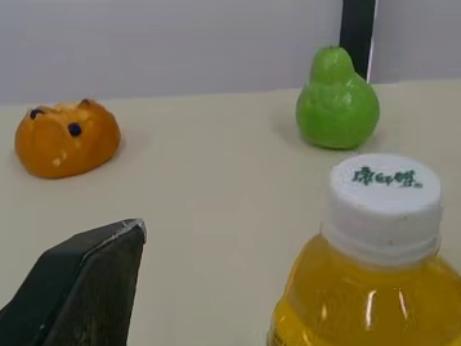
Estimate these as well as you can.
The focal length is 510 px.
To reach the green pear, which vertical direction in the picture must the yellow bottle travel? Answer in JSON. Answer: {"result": "up"}
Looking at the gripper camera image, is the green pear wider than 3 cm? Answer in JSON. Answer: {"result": true}
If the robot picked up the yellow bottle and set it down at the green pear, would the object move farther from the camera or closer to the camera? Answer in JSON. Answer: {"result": "farther"}
